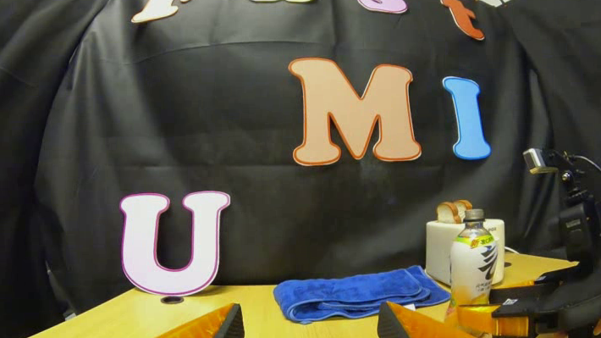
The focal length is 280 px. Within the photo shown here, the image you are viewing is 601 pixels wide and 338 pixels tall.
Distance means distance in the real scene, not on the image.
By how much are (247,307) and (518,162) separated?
0.950 metres

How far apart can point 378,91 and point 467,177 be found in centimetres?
37.8

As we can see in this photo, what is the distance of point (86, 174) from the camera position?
54.5 cm

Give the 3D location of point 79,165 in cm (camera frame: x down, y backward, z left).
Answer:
(-2.8, -53.4, 57.8)

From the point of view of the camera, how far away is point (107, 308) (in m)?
0.371

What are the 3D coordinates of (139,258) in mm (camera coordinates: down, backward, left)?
(231, -528, 387)

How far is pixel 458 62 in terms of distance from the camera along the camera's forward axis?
721 millimetres

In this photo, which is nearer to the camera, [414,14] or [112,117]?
[112,117]

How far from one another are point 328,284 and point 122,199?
0.553 metres

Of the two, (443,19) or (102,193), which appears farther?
(443,19)

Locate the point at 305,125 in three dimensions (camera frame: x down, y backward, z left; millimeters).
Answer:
(-119, -646, -11)

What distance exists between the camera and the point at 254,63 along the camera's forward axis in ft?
2.169

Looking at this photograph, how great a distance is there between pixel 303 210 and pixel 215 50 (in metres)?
0.541

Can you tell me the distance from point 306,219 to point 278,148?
0.202 m

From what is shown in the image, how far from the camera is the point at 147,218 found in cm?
57.8

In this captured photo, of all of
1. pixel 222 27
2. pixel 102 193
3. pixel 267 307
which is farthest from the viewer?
pixel 222 27

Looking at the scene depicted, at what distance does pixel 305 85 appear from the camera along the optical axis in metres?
0.652

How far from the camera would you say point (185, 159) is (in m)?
0.624

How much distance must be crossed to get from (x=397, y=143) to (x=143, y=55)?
0.771 meters

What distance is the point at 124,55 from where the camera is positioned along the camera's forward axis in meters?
0.621

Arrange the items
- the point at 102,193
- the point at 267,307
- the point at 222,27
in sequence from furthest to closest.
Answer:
the point at 222,27 → the point at 102,193 → the point at 267,307

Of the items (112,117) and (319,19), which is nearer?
(112,117)

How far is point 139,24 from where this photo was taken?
63.5cm
